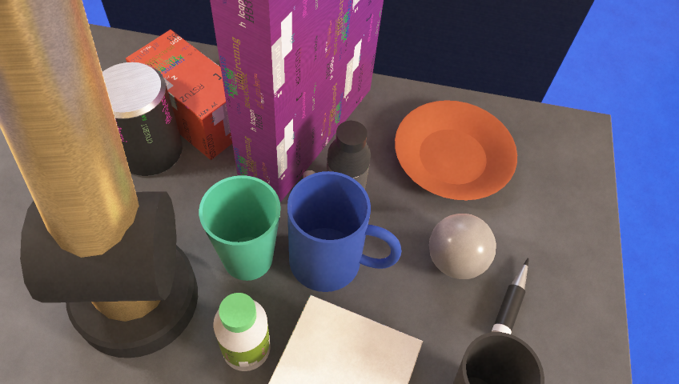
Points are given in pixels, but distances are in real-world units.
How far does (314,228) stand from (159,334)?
0.622 feet

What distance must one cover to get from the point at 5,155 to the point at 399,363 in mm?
492

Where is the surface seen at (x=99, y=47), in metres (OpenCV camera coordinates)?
(-0.308, -0.185, 0.772)

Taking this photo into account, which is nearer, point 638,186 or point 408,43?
point 408,43

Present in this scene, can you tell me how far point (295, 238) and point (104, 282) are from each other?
16.5 cm

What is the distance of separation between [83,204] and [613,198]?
0.56 metres

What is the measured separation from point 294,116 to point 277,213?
9.8 centimetres

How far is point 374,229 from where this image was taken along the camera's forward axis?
54.6 cm

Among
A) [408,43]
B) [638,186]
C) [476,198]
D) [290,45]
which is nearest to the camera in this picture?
[290,45]

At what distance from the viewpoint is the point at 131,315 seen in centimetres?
54.1

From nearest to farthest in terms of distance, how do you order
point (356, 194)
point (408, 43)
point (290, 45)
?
point (290, 45) < point (356, 194) < point (408, 43)

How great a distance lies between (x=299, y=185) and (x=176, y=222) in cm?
17.2

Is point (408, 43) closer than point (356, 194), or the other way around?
point (356, 194)

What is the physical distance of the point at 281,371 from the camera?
1.719ft

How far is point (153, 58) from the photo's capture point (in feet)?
2.19

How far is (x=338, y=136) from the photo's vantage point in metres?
0.58

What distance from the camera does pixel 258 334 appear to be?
50.9cm

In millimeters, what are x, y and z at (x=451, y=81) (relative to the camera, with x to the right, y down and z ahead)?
(213, -212, 1150)

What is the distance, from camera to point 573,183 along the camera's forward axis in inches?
27.59

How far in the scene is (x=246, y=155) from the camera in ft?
2.04

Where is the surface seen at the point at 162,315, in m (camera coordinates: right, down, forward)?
(-0.162, 0.114, 0.553)

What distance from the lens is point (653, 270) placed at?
151.7cm

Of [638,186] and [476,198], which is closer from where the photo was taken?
[476,198]
